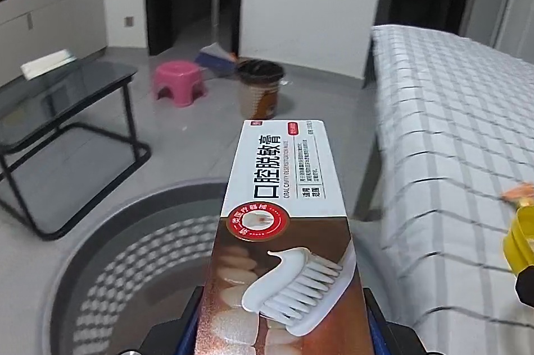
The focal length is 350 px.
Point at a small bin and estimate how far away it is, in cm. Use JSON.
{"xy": [259, 77], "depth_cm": 164.3}
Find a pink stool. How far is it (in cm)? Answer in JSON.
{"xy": [181, 77], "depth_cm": 177.8}
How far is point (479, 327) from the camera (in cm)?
18.9
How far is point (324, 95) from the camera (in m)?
2.122
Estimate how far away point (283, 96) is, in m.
2.046
